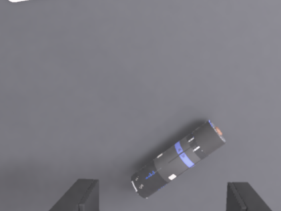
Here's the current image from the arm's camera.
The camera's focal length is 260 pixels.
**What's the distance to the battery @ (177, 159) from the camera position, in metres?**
0.16 m

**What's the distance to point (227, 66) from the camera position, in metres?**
0.16 m

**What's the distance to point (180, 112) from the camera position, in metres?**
0.17 m

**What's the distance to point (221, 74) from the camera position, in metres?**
0.16 m

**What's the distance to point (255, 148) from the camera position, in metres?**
0.18 m

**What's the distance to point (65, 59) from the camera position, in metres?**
0.16 m

